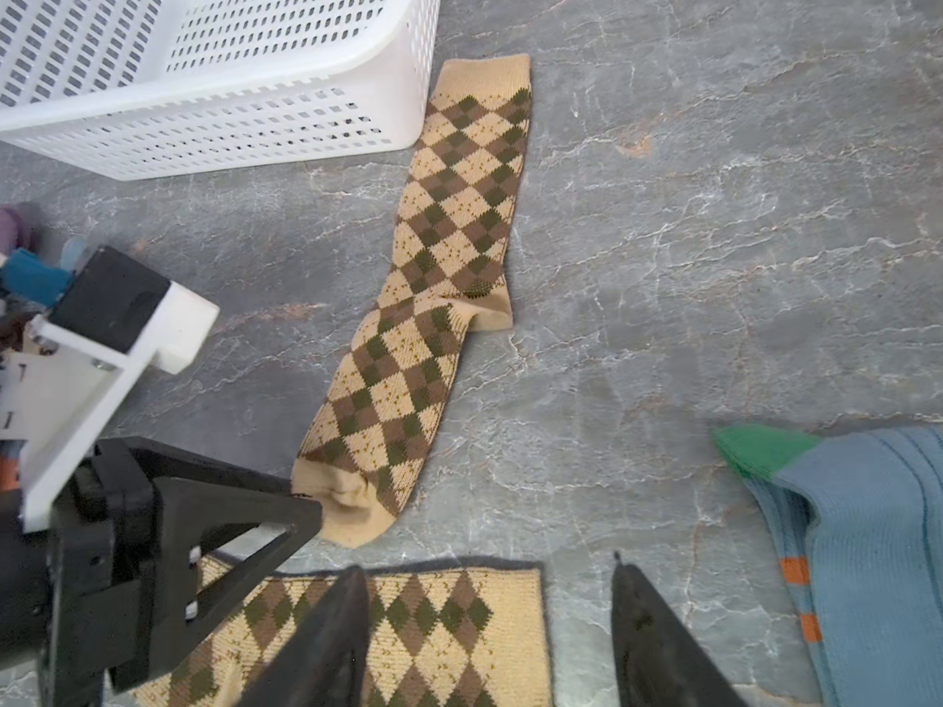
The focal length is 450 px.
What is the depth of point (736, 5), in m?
0.289
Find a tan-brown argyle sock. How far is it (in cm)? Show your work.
Position in the image: (368, 440)
Edges: (347, 546), (527, 57)
Span in pixels = sqrt((527 - 347)**2 + (546 - 57)**2) = 521 px
True span ~ 31.0 cm
Depth = focal length * true span / span in pixels = 450 * 31.0 / 521 = 26.8 cm
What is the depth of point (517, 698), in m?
0.206
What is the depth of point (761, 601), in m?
0.198
